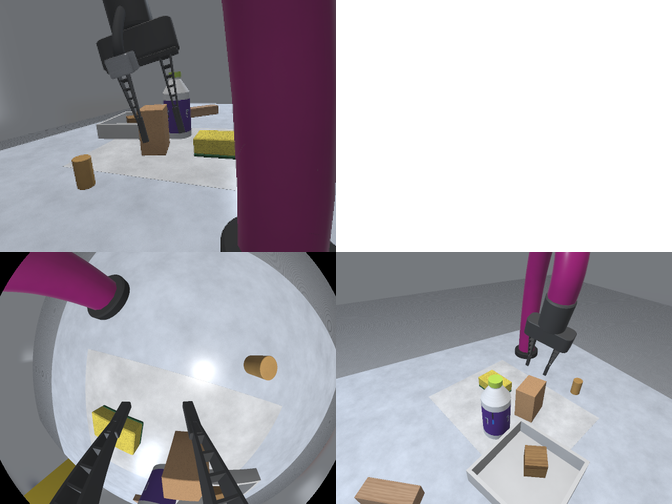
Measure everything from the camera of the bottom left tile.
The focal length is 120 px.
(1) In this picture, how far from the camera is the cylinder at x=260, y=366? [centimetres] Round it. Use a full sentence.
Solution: Seen from the camera, the cylinder at x=260, y=366 lies at a depth of 9 centimetres.
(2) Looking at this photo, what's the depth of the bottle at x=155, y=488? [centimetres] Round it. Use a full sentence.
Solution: The bottle at x=155, y=488 has a depth from the camera of 14 centimetres.
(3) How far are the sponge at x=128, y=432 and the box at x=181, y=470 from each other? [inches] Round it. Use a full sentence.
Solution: The segment joining the sponge at x=128, y=432 and the box at x=181, y=470 has a length of 4 inches.
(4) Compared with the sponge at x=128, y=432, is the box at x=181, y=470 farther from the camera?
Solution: no
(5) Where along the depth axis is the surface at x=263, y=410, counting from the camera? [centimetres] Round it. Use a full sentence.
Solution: The surface at x=263, y=410 appears at a camera distance of 14 centimetres.
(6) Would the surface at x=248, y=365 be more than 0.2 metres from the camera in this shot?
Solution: no
